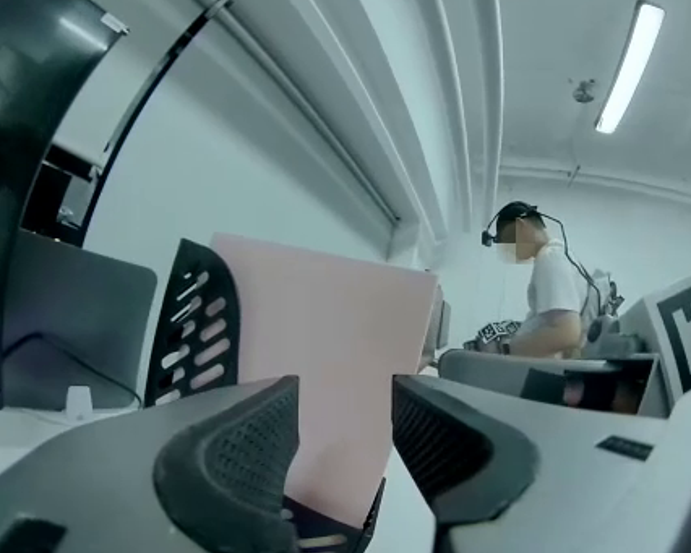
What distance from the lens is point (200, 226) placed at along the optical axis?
0.626 meters

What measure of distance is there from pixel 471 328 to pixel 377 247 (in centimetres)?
150.7

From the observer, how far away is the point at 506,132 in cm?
213.0

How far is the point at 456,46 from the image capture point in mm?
1412

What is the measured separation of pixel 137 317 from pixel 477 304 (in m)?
2.751

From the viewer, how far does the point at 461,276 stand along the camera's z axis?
100.14 inches

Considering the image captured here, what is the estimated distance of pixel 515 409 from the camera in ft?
0.226

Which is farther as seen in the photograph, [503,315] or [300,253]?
[503,315]

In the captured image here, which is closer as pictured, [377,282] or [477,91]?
[377,282]

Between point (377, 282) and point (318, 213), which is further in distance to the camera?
point (318, 213)

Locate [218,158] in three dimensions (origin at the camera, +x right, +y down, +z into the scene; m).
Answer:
(-0.378, -0.344, 0.624)

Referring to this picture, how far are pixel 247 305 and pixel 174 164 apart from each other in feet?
1.844

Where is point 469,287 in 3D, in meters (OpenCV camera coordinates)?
(1.348, 0.139, 2.490)

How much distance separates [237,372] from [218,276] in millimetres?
87

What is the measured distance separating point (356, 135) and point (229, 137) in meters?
0.623

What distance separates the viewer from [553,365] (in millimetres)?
99

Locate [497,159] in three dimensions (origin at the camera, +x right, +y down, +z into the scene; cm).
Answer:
(91.1, -68.8, 121.9)

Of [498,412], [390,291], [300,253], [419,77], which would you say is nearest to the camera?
[498,412]

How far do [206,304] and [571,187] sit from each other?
3591 mm

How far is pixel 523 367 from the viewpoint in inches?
4.24

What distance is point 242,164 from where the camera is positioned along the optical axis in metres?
0.701

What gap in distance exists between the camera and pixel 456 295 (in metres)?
2.523

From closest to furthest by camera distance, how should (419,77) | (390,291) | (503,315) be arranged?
(390,291)
(419,77)
(503,315)
